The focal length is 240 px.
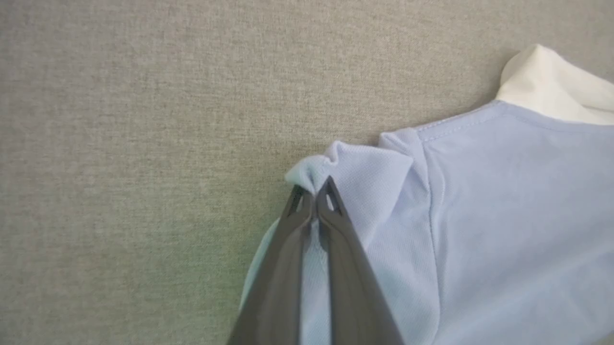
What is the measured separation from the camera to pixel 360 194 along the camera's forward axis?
0.114 metres

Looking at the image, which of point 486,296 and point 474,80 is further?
point 474,80

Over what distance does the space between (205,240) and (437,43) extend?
189mm

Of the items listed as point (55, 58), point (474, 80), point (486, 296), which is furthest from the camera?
point (474, 80)

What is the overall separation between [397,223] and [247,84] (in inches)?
4.43

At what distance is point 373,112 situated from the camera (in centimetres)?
14.2

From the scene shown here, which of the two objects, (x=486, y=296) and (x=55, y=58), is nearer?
(x=55, y=58)

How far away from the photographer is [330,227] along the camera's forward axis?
76 mm

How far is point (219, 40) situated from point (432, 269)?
174mm

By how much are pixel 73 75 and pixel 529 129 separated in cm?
27.1

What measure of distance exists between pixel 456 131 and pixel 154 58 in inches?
6.94

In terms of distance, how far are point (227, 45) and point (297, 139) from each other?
0.206 feet

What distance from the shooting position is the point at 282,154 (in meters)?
0.129

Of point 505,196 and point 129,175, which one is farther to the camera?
point 505,196

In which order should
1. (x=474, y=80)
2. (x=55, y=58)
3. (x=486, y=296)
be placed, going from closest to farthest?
(x=55, y=58), (x=486, y=296), (x=474, y=80)

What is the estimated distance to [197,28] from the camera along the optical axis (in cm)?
12.2

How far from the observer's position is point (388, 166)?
118 mm

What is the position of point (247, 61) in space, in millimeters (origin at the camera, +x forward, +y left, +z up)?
(127, 32, 55)

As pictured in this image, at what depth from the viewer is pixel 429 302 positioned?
12.5 cm

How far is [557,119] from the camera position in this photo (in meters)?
0.156

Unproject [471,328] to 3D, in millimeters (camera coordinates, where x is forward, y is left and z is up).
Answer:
(137, -101, -103)

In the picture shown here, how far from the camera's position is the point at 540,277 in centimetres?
15.0

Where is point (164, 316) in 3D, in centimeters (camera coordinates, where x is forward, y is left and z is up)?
(11.4, 7.2, -7.8)
